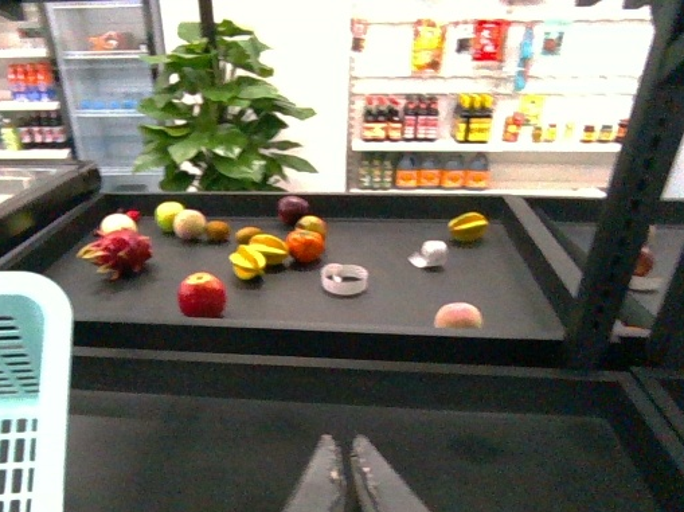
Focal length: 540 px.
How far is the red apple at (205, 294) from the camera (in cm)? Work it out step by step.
Actual size ≈ 9.2 cm
Edge pixels: (178, 294), (226, 294)
Size in pixels = 226 - 178 = 48 px
Distance from the camera = focal length * actual size / size in pixels = 540 * 9.2 / 48 = 103.5 cm
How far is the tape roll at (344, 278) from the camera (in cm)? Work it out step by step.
Actual size ≈ 10.0 cm
Edge pixels: (320, 280), (367, 280)
Size in pixels = 367 - 320 = 47 px
Distance from the camera = focal length * actual size / size in pixels = 540 * 10.0 / 47 = 114.9 cm
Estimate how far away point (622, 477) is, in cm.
67.2
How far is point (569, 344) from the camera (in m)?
0.78
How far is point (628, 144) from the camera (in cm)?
61.5
